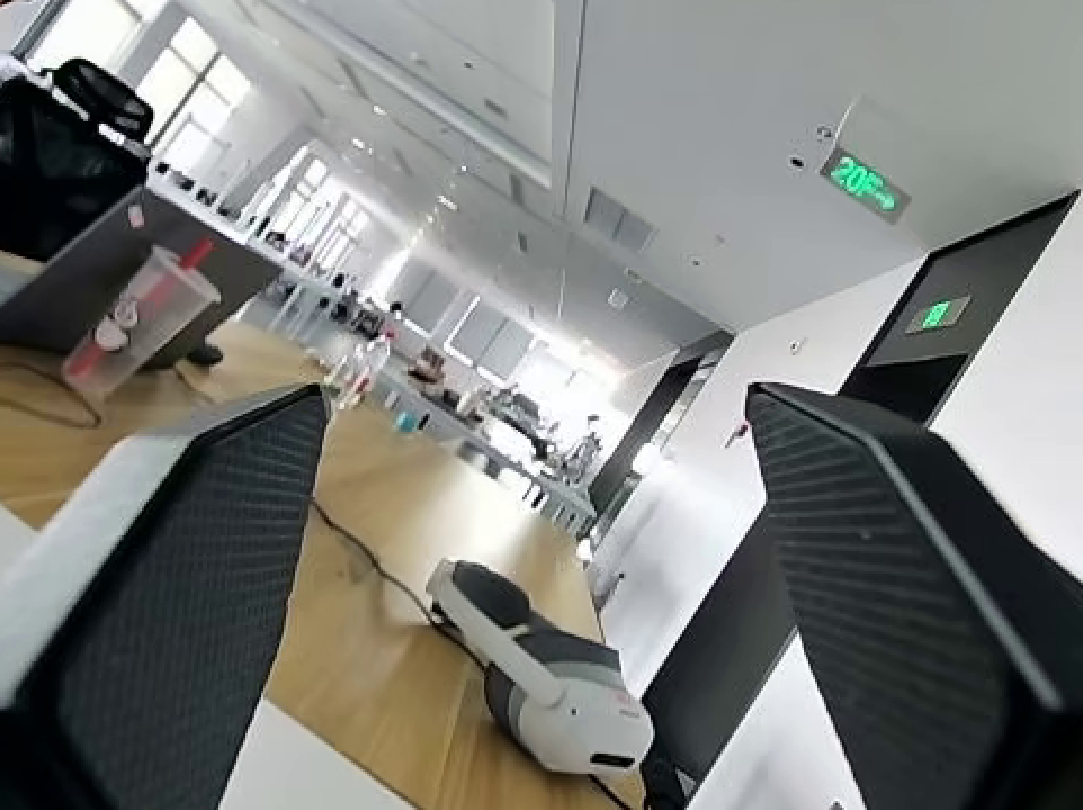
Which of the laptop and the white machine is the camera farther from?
the laptop
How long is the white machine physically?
270 mm
